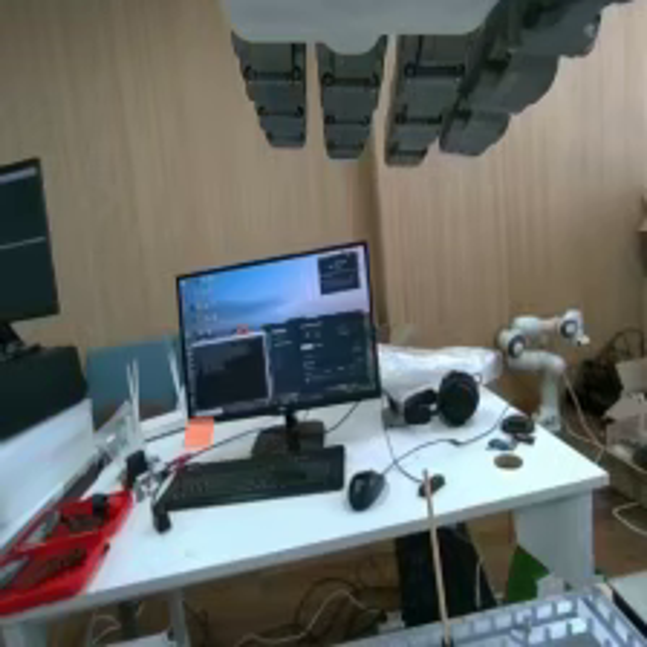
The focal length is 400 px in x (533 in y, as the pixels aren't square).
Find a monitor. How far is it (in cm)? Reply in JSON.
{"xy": [284, 336], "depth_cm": 108.8}
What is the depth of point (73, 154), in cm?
254.8
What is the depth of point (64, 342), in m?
2.637
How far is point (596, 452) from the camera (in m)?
2.378
